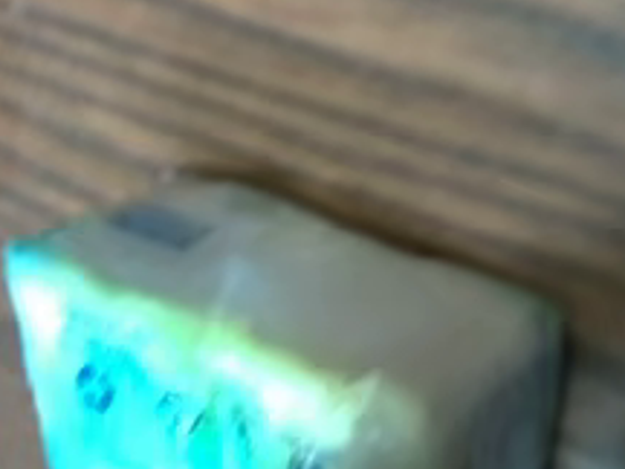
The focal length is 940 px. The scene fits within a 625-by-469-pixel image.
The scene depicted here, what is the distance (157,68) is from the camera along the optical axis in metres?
0.109

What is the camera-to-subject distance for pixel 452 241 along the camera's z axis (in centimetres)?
9.4

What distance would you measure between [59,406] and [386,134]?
45mm

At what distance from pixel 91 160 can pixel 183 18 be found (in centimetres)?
2.6

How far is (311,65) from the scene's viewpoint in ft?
0.317

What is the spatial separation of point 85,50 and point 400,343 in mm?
55

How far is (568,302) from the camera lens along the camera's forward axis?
8.9 centimetres

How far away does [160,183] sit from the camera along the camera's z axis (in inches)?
4.58

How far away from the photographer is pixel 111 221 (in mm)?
103

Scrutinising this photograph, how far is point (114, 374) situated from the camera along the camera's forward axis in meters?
0.094

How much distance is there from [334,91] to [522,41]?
0.85 inches

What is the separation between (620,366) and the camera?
88 mm

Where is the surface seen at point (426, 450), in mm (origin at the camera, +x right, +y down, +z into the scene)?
(10, 18, 77)

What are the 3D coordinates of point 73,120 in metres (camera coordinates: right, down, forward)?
(-0.029, -0.014, 0.121)

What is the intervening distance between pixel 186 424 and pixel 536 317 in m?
0.035

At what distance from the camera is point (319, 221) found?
102 millimetres

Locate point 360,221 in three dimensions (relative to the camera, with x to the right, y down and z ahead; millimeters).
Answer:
(5, -1, 101)

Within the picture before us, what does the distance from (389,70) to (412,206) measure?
14 mm
